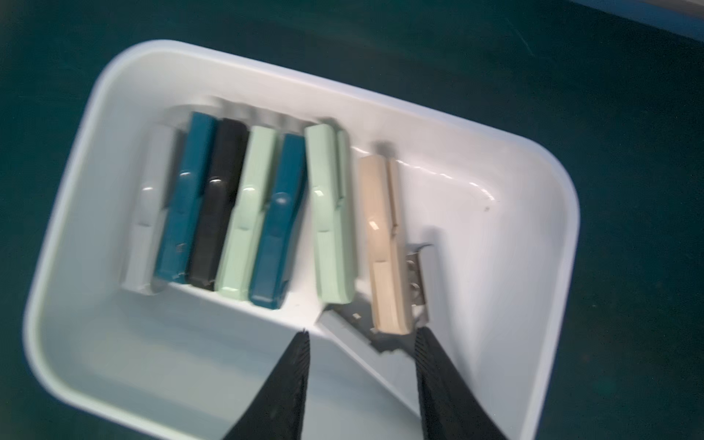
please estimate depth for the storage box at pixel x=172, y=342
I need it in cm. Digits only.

22.0

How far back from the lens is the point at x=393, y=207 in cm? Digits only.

20.5

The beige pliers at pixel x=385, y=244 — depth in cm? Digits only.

20.5

